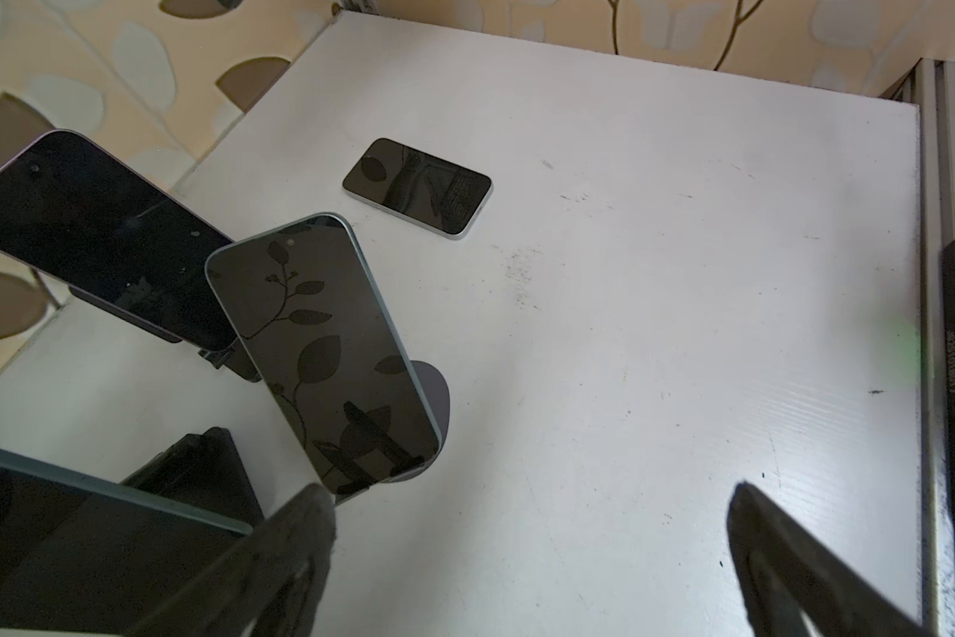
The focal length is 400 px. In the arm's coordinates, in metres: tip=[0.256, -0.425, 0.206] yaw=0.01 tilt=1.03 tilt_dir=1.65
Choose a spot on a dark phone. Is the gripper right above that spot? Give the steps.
Dark phone: pixel (293, 284)
Where the gripper would land: (562, 532)
Offset right in the picture ≈ -0.127 m
Offset up in the picture ≈ 0.099 m
Picture right, in the arm's axes = (cos(yaw), sin(yaw)) = (cos(0.01), sin(0.01)) = (1.000, 0.010)
Picture up, in the arm's axes = (-sin(yaw), cos(yaw)) = (-0.010, 1.000)
Move = offset right * picture right + offset up * picture up = -0.127 * (1.000, 0.010) + 0.099 * (-0.010, 1.000) = (-0.128, 0.098) m
Target = tip + move = (0.256, -0.425) + (-0.128, 0.098) = (0.128, -0.327) m
Distance to move = sqrt((-0.128)^2 + 0.098^2) = 0.161 m
Lined up (within 0.02 m)? 0.161 >= 0.02, so no
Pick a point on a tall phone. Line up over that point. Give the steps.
Tall phone: pixel (416, 185)
Where the gripper would land: (562, 532)
Offset right in the picture ≈ -0.129 m
Offset up in the picture ≈ 0.275 m
Picture right, in the arm's axes = (cos(yaw), sin(yaw)) = (cos(0.01), sin(0.01)) = (1.000, 0.010)
Picture up, in the arm's axes = (-sin(yaw), cos(yaw)) = (-0.010, 1.000)
Move = offset right * picture right + offset up * picture up = -0.129 * (1.000, 0.010) + 0.275 * (-0.010, 1.000) = (-0.132, 0.274) m
Target = tip + move = (0.256, -0.425) + (-0.132, 0.274) = (0.124, -0.151) m
Distance to move = sqrt((-0.132)^2 + 0.274^2) = 0.304 m
Already lined up (within 0.02 m)? 0.304 >= 0.02, so no
